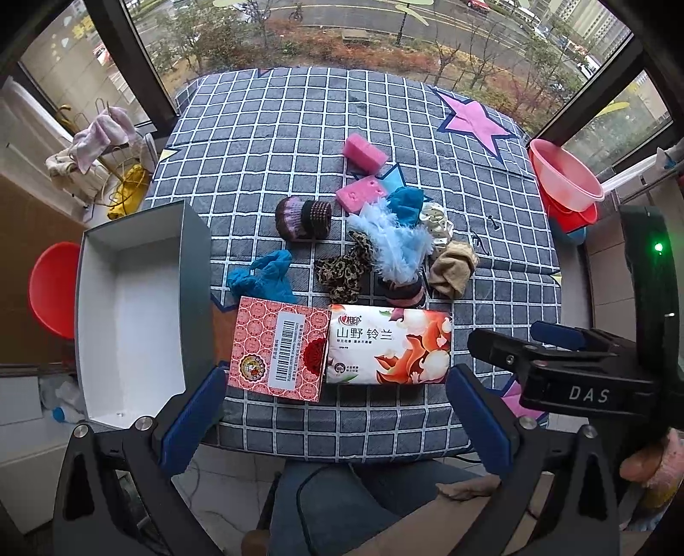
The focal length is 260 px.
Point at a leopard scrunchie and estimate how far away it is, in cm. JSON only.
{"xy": [344, 270], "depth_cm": 33.4}
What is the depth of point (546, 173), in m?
0.662
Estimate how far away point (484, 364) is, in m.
0.360
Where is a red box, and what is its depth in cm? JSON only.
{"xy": [280, 355], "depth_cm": 20.2}
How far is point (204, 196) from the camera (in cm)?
37.3
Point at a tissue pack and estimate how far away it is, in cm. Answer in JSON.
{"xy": [389, 349], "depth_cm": 29.4}
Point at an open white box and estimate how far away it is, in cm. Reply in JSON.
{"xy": [133, 312], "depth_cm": 33.0}
